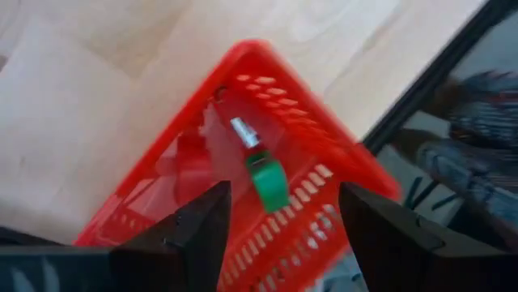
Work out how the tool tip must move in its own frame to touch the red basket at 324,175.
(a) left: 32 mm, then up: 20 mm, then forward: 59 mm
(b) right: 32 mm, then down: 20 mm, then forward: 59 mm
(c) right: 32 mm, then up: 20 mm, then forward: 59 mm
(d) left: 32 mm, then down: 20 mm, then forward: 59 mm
b
